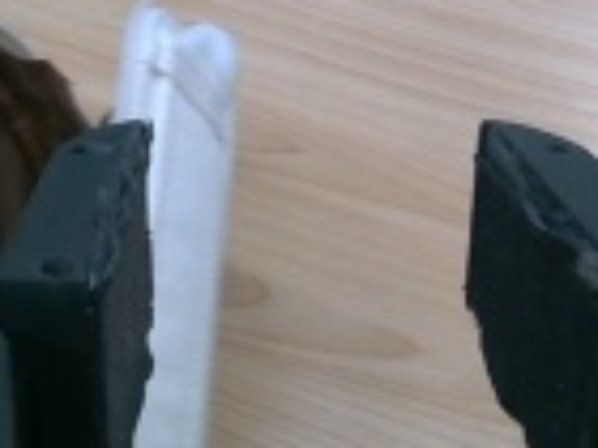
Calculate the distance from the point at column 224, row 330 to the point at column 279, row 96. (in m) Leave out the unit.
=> 0.109
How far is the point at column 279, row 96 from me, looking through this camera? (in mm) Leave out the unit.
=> 360
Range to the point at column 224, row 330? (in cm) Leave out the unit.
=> 29.1
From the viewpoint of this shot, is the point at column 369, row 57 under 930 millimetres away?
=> yes
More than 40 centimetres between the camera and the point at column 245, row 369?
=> no
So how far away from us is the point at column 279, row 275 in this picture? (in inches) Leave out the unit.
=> 12.0
